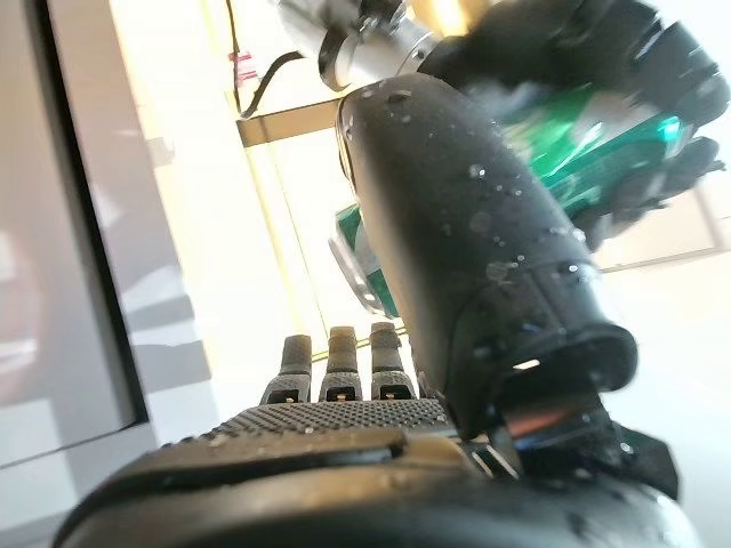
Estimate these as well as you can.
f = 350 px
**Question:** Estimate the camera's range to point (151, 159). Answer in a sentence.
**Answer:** Point (151, 159) has a depth from the camera of 0.245 meters.

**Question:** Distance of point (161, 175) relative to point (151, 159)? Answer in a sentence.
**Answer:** The actual distance between point (151, 159) and point (161, 175) is close to 0.013 meters.

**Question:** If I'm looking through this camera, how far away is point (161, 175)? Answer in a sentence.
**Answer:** The distance from the camera to point (161, 175) comes out to 0.245 meters.

